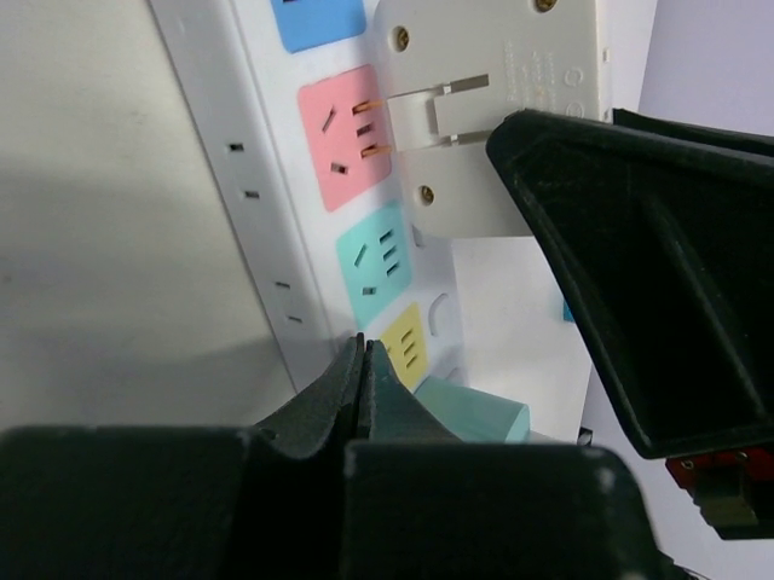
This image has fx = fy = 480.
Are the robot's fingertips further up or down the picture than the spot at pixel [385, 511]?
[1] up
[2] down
1
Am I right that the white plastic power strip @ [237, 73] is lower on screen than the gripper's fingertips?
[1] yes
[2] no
2
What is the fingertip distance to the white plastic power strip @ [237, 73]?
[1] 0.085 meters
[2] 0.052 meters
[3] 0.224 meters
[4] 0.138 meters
1
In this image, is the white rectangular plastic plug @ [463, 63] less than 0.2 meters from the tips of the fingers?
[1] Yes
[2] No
1
